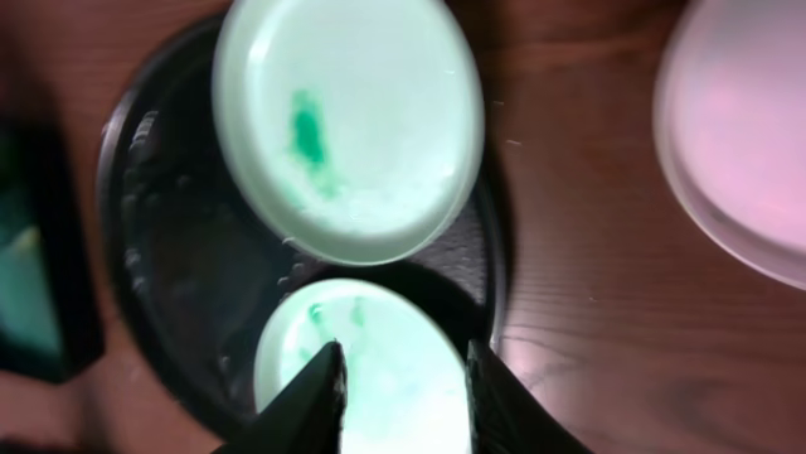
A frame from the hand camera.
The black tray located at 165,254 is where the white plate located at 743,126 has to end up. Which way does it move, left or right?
Left.
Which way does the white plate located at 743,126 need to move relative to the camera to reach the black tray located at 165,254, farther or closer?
Farther.
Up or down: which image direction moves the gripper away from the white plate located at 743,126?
Down.
